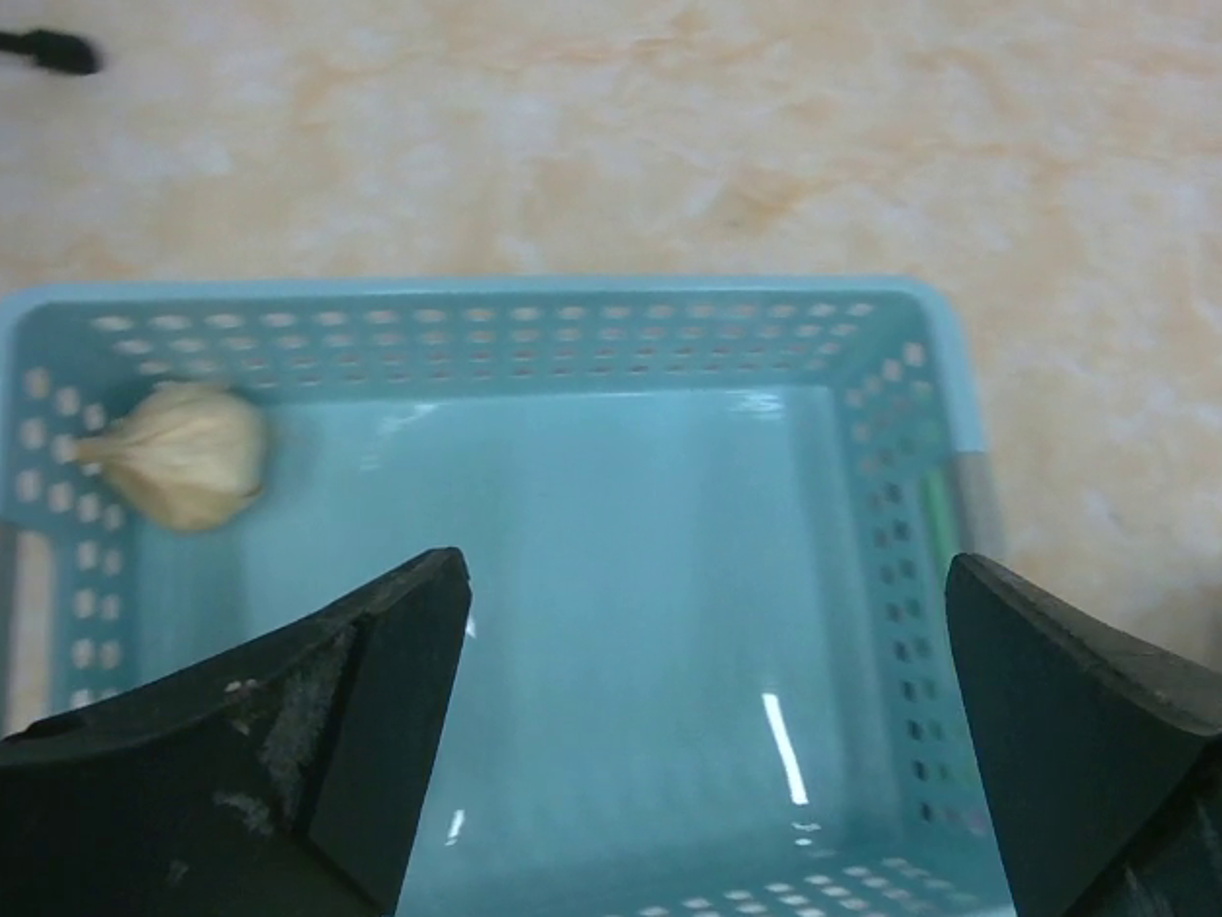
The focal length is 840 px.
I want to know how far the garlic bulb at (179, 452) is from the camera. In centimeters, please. Around 26.2 cm.
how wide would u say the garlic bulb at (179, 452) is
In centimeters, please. About 4.4 cm, judging by the image.
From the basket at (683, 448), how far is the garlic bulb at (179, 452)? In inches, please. roughly 7.0 in
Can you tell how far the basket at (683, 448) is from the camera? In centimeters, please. Maybe 34.7 cm.
